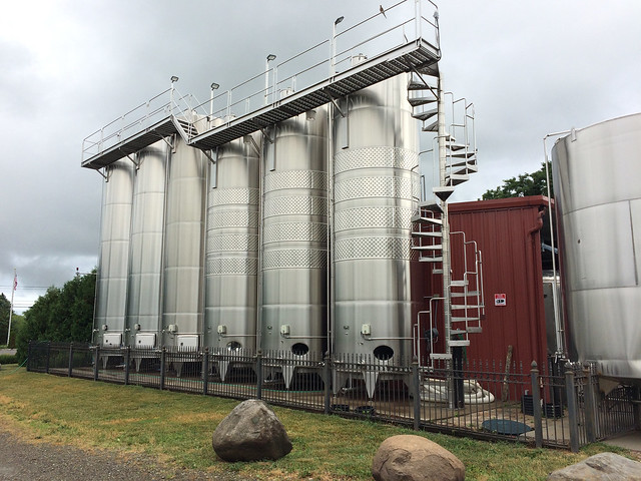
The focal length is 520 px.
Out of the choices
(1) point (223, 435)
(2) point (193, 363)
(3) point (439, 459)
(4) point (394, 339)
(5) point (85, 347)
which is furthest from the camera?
(5) point (85, 347)

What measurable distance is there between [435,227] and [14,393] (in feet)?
54.9

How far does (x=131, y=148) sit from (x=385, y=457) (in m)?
25.0

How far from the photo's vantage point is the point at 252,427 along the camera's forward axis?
907 cm

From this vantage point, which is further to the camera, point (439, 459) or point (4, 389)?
point (4, 389)

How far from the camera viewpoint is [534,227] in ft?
55.0

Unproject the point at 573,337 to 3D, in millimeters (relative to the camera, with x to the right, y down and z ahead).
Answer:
(5926, 2265, 12203)

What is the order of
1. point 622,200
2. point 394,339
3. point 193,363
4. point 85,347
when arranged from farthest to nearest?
point 85,347, point 193,363, point 394,339, point 622,200

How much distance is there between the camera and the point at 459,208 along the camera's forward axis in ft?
59.5

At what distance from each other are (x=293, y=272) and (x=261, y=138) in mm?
6463

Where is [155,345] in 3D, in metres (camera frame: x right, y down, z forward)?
(-7.94, 5.04, 25.09)

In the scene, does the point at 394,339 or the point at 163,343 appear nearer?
the point at 394,339

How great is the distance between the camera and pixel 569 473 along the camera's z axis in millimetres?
6828

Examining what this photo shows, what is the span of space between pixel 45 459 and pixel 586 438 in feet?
34.3

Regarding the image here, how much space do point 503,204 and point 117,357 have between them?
21159mm

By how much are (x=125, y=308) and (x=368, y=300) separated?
52.8 ft

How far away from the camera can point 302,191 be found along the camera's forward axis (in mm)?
19500

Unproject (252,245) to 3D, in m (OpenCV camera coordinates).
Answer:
(-2.83, 0.19, 21.77)

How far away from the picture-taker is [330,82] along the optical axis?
57.2ft

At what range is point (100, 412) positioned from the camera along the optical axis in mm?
14758

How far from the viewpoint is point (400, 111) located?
17516 millimetres

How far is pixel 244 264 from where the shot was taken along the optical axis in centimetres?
2153

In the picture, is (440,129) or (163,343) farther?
(163,343)
